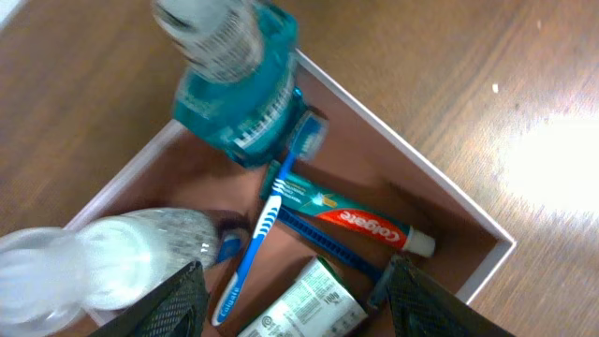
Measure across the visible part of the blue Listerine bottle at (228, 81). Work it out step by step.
True size ≈ 5.8 cm
Endpoints: (180, 85), (293, 76)
Apparent size = √((293 - 180)² + (85 - 76)²) = 113 px
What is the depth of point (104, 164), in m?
0.276
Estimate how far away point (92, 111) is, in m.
0.284
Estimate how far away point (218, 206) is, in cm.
26.5
